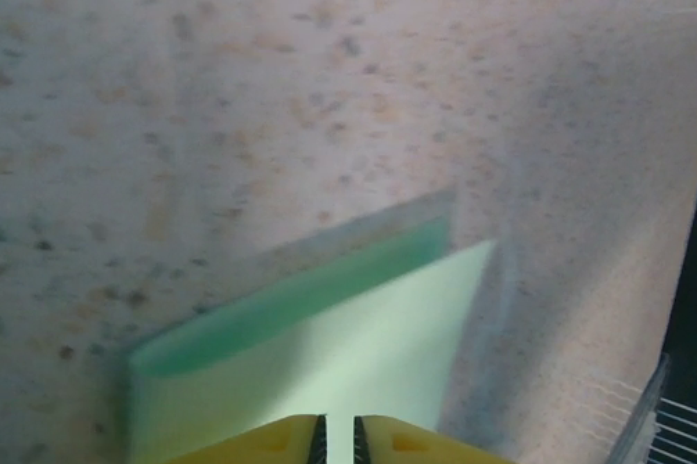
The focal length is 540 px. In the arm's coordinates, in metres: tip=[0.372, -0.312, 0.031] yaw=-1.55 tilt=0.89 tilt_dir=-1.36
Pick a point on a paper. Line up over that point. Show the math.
Paper: pixel (347, 342)
Where the gripper would land: (261, 396)
Offset right in the picture ~ 0.026 m
Offset up in the picture ~ 0.001 m
Picture right, in the arm's axes = (cos(yaw), sin(yaw)) = (cos(-1.55), sin(-1.55)) = (0.021, -1.000)
Picture up, in the arm's axes = (-sin(yaw), cos(yaw)) = (1.000, 0.021)
Move = offset right * picture right + offset up * picture up = 0.026 * (0.021, -1.000) + 0.001 * (1.000, 0.021) = (0.002, -0.026) m
New position = tip + move = (0.372, -0.312) + (0.002, -0.026) = (0.374, -0.338) m
Length of the move = sqrt(0.002**2 + (-0.026)**2) = 0.026 m
Lined up before moving (within 0.02 m)? 0.026 >= 0.02, so no
